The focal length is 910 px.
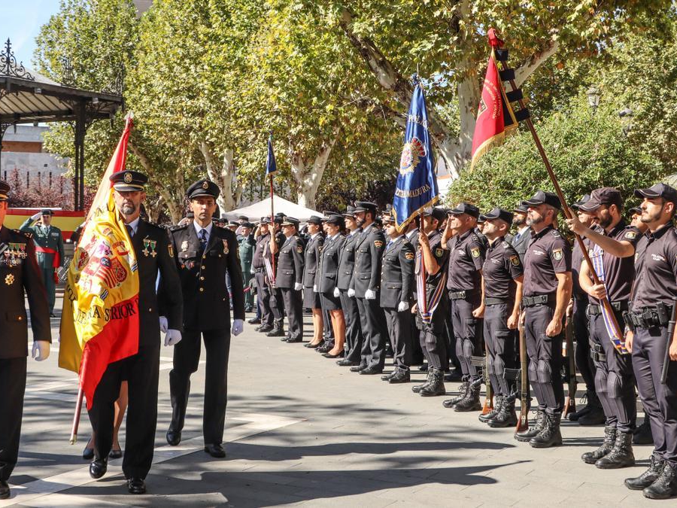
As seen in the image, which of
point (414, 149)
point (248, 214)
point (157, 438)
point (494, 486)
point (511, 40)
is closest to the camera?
point (494, 486)

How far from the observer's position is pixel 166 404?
364 inches

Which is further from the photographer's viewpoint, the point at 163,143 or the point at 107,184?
the point at 163,143

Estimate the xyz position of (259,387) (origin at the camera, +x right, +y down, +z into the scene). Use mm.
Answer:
(-904, 1531, 10398)

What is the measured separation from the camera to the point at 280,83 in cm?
2290

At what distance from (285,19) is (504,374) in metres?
14.5

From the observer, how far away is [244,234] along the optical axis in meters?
20.1

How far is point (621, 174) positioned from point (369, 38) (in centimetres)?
711

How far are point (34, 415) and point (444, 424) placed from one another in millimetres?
3868

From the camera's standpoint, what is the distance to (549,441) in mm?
7578

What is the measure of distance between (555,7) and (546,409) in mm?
11241

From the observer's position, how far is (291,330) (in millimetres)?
15490

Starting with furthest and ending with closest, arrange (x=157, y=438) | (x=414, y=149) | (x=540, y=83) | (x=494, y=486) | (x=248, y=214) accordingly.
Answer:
1. (x=540, y=83)
2. (x=248, y=214)
3. (x=414, y=149)
4. (x=157, y=438)
5. (x=494, y=486)

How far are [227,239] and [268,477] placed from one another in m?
1.98

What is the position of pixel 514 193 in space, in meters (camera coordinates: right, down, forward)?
(2.80, -0.96, 14.55)

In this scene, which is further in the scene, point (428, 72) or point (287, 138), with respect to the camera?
point (287, 138)

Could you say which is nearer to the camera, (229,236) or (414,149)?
(229,236)

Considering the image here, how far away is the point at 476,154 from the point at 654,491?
2.87m

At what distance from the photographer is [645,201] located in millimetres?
6585

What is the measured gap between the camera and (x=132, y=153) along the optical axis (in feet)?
141

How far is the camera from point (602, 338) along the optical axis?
293 inches

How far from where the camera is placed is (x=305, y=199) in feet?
109

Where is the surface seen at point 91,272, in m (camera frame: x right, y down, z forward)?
(-1.70, 0.13, 6.17)
